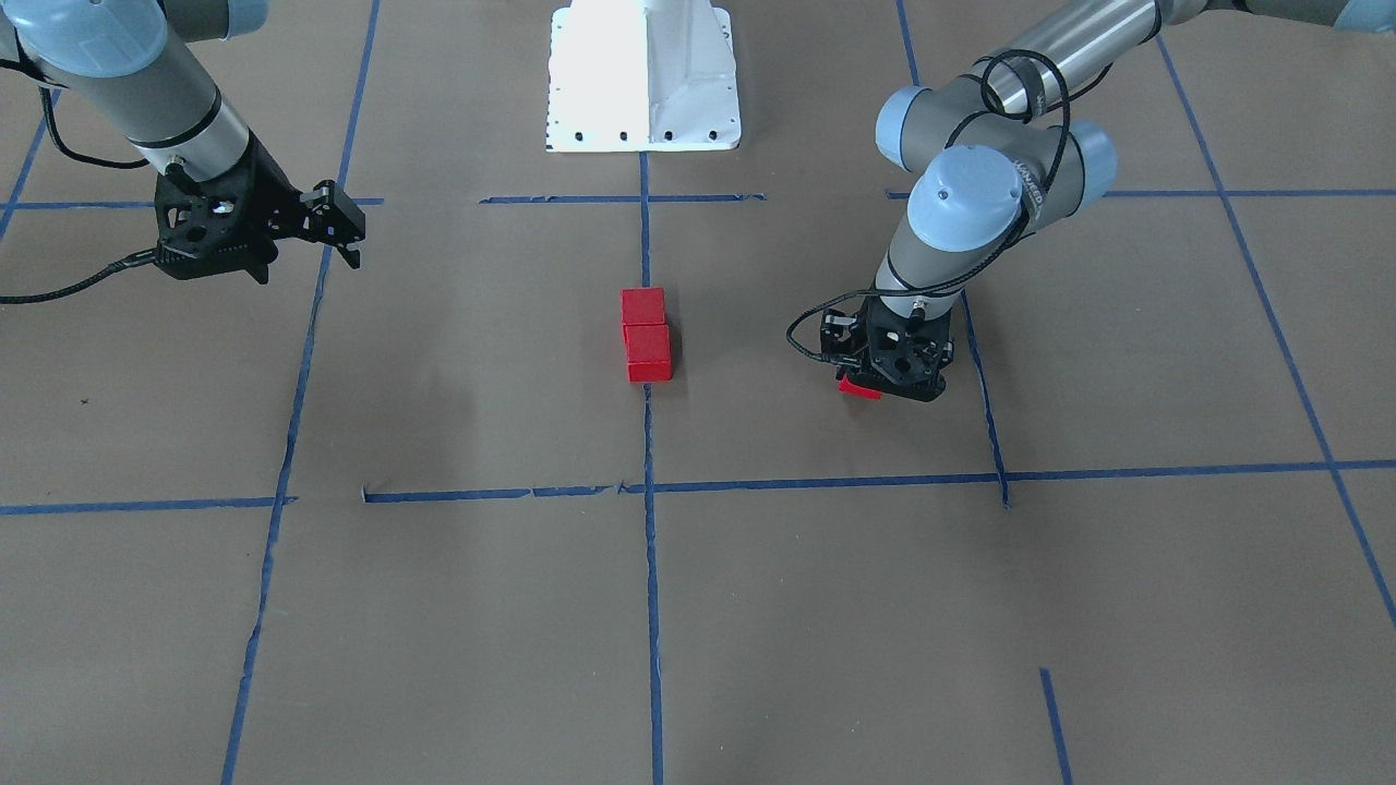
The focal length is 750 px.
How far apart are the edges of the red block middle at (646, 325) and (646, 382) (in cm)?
6.5
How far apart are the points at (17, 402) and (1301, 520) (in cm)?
145.5
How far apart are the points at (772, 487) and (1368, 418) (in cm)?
74.2
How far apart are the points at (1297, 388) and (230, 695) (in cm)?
124.1
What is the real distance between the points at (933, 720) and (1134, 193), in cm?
76.1
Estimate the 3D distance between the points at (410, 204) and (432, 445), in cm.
33.9
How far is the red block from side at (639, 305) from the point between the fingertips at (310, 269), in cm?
34.2
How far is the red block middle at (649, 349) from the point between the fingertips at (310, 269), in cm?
35.4
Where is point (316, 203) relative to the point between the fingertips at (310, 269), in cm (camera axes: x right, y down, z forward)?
4.9, -4.5, -8.3
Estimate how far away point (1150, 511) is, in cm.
85.0
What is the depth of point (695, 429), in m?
0.867
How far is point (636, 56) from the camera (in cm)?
95.1
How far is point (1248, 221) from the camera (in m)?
1.024
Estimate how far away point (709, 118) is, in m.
1.042
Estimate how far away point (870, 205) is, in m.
1.010
